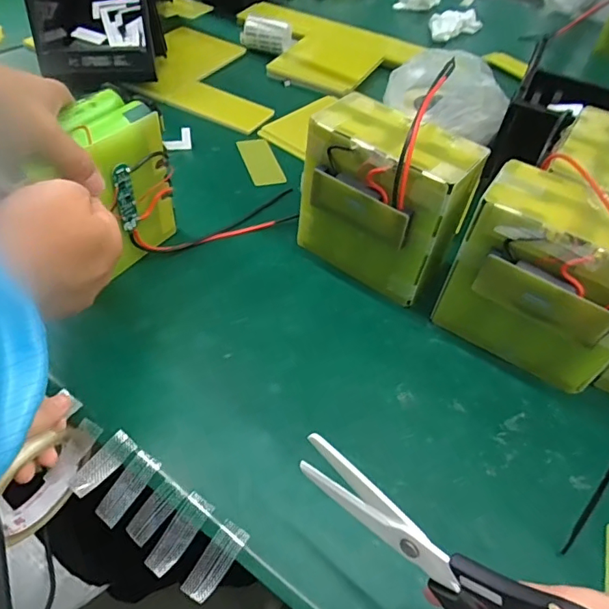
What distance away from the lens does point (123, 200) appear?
0.429m

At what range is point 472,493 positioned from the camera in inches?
14.13

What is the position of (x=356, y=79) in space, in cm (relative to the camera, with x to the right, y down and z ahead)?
(7.8, -33.9, 74.0)

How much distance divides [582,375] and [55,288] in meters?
0.396

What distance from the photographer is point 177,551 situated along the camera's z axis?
320 millimetres

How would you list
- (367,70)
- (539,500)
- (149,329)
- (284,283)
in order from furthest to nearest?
(367,70) > (284,283) > (149,329) > (539,500)

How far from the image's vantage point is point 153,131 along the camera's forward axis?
16.65 inches

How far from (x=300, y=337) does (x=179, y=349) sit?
0.345ft

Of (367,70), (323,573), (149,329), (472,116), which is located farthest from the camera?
(367,70)

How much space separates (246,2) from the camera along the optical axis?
0.893 metres

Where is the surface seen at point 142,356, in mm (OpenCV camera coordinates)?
(-135, 43, 412)

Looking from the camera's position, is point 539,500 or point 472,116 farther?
point 472,116

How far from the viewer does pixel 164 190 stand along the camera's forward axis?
0.468m

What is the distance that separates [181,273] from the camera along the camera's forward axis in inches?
18.59

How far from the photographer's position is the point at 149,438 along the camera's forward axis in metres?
0.365

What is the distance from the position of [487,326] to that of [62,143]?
1.170ft

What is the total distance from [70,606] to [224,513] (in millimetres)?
313

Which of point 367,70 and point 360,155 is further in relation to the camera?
point 367,70

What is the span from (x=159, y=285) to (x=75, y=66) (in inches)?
15.48

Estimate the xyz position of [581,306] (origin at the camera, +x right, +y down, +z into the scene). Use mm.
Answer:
(196, 2, 347)

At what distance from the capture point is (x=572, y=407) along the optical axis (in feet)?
1.354

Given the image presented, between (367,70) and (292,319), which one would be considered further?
(367,70)

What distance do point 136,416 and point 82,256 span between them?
0.139m
